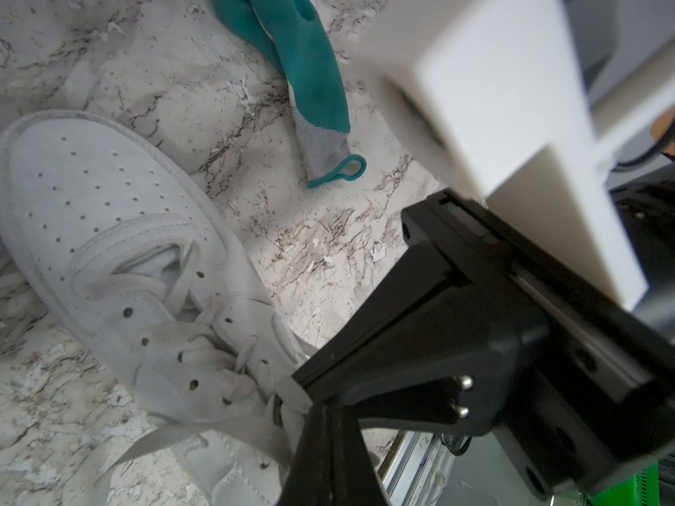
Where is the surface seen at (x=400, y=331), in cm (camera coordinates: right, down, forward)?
(2.0, 2.4, 9.1)

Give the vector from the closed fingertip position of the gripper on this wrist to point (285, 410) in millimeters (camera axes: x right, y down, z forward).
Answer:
(-15, -1, 2)

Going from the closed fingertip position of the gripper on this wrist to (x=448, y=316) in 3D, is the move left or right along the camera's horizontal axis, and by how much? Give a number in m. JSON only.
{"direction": "right", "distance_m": 0.037}

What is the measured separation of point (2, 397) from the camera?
0.439 feet

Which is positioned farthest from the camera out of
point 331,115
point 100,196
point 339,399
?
point 331,115

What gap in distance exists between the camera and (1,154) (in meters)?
0.110

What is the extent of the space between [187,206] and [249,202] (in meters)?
0.085

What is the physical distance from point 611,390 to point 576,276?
28mm

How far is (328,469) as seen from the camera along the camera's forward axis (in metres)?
0.065

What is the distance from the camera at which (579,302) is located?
0.264 ft

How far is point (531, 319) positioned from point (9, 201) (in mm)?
188

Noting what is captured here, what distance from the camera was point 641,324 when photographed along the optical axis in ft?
0.238

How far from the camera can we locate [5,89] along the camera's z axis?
0.147 meters

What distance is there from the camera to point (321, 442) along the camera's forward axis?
7.2cm

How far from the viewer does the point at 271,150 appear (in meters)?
0.244

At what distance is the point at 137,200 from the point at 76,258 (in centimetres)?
3.3

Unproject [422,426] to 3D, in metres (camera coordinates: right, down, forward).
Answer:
(0.030, 0.057, 0.101)

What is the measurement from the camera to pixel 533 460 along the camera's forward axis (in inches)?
3.60

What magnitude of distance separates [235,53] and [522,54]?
25.5 centimetres

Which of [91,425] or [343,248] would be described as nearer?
[91,425]

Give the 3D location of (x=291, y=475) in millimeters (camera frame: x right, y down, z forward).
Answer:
(-11, 47, 63)

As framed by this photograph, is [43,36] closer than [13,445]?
No

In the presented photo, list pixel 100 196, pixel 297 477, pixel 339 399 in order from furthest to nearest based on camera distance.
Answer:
pixel 100 196
pixel 339 399
pixel 297 477

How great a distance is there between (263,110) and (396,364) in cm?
22.9

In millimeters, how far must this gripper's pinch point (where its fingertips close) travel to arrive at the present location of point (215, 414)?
48

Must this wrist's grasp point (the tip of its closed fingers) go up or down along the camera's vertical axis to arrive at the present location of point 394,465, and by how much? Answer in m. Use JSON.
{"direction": "down", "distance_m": 0.154}

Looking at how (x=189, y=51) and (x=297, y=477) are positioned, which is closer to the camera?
(x=297, y=477)
